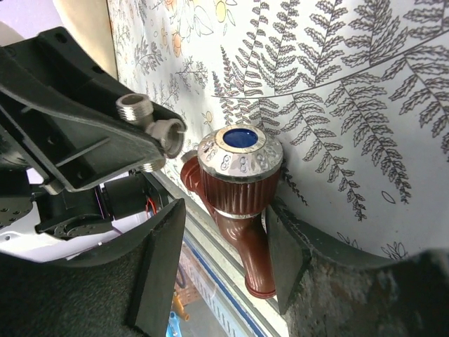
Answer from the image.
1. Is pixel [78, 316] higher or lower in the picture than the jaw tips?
lower
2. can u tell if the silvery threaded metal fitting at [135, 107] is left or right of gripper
left
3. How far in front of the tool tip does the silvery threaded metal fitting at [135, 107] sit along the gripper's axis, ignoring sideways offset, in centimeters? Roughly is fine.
5
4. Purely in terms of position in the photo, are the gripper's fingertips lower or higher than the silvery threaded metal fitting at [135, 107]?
lower
